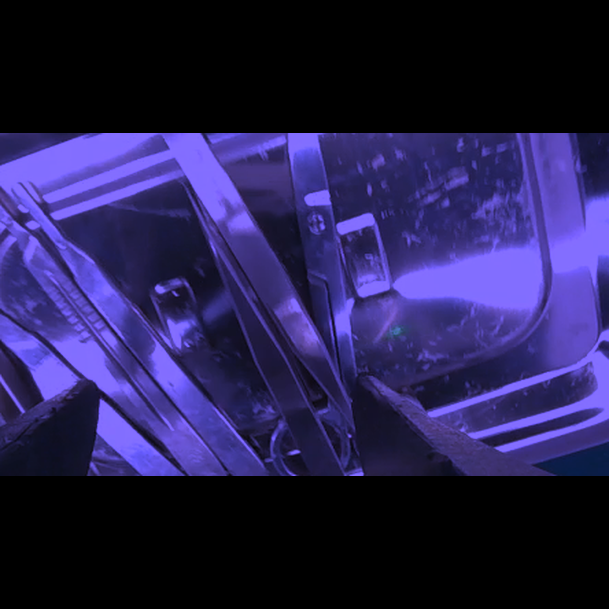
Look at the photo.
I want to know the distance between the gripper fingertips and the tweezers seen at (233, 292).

From the end effector fingertips to the tweezers seen at (233, 292) it is 3.2 cm.

